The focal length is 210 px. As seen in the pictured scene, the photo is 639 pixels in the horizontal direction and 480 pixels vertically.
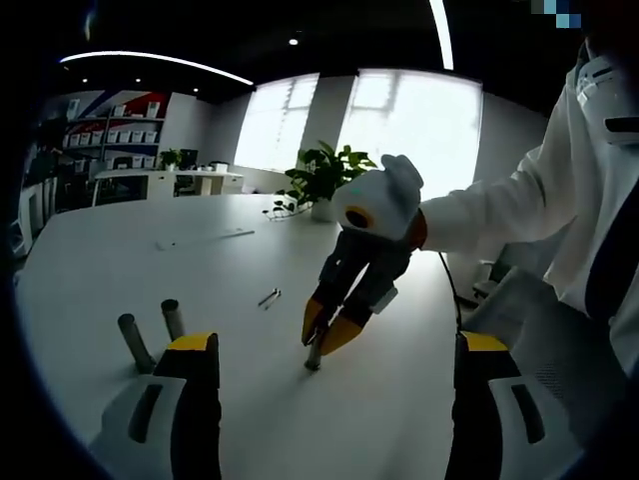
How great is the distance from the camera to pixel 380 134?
7.882ft

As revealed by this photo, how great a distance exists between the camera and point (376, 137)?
243.6 centimetres

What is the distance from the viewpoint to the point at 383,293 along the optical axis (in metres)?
0.192

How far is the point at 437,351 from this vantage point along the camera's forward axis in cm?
26.4

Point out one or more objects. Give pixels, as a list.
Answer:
- windows (399, 120)

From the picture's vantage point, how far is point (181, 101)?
3187 mm

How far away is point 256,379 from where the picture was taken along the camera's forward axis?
173 millimetres

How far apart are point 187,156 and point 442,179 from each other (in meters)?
3.853

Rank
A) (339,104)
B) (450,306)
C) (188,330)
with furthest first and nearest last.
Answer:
(339,104) > (450,306) > (188,330)

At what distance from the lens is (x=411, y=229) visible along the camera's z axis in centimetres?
20.7

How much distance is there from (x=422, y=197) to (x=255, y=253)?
230.7 cm

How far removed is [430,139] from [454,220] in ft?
8.222

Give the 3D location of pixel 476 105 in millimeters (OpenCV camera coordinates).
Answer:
(1779, -1715, 1727)

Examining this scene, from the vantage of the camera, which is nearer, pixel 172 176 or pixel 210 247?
pixel 210 247

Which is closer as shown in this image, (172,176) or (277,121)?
(172,176)

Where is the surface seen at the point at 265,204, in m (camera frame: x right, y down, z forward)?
(-0.346, -0.204, 1.031)

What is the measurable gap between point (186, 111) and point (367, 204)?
19.023 ft

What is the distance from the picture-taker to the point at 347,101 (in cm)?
244.9
